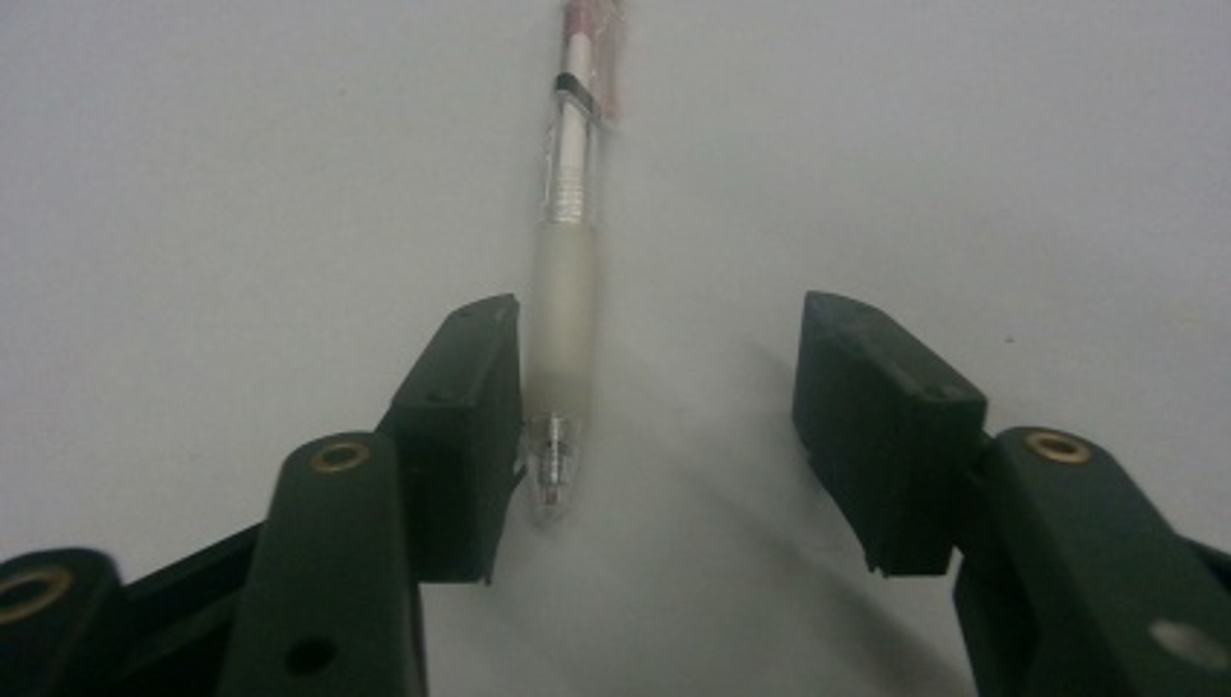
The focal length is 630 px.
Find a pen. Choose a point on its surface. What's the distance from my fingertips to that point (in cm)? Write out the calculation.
Where the fingertips would meet: pixel (664, 384), depth ≈ 11.2 cm
Pen: pixel (567, 254), depth ≈ 11.6 cm
Ahead = object depth - fingertip depth = 11.6 - 11.2 = 0.4 cm
Right of the fingertips ≈ -1.7 cm
Down from the fingertips ≈ -2.4 cm
Straight-line distance = √(ahead² + right² + down²) = √(0.4² + (-1.7)² + (-2.4)²) = 3.0 cm
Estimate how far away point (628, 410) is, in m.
0.110
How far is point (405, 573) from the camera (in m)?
0.053
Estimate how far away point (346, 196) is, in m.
0.141
